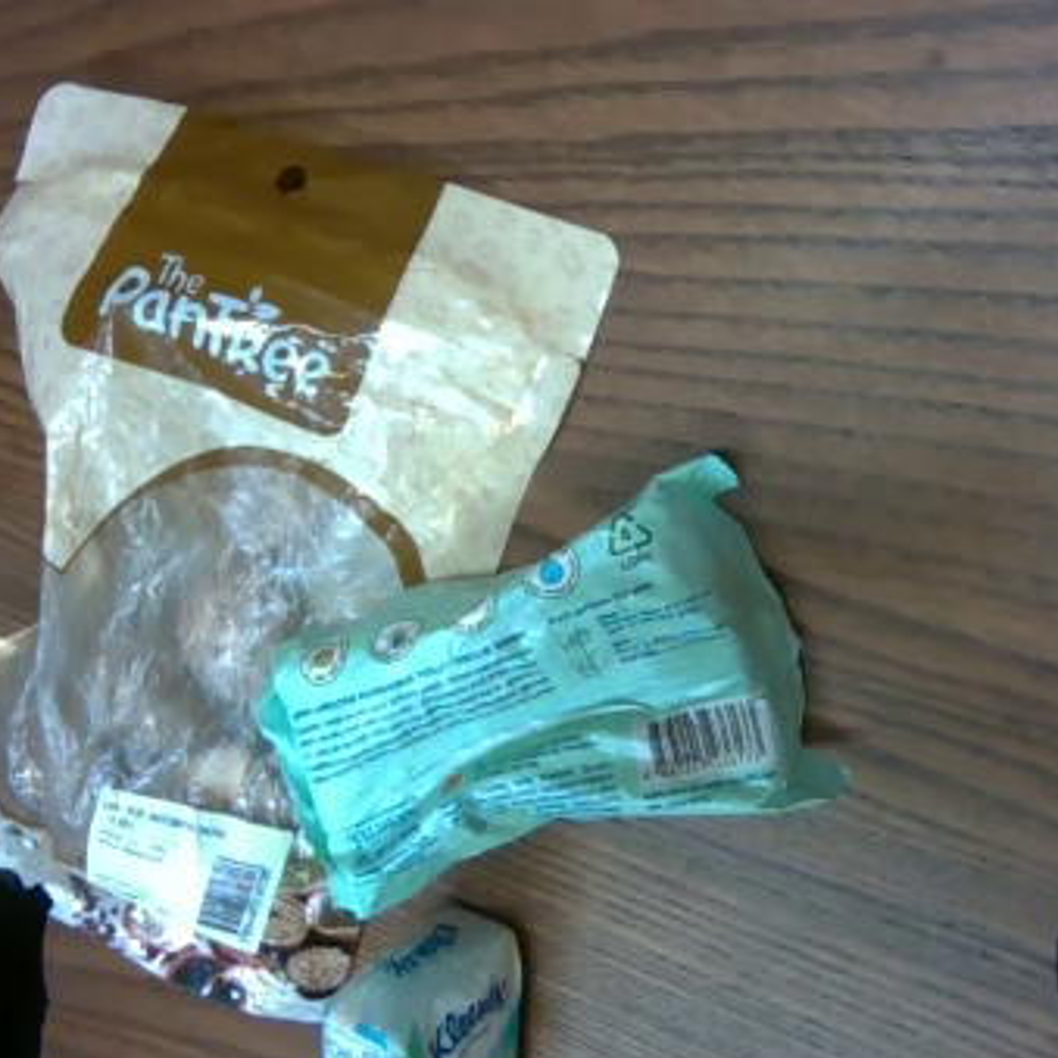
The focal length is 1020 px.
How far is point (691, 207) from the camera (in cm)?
21.8
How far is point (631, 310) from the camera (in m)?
0.227
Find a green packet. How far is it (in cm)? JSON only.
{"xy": [569, 688], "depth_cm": 21.8}
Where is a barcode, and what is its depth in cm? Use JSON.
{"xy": [716, 738], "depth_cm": 21.2}
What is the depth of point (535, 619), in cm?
21.2
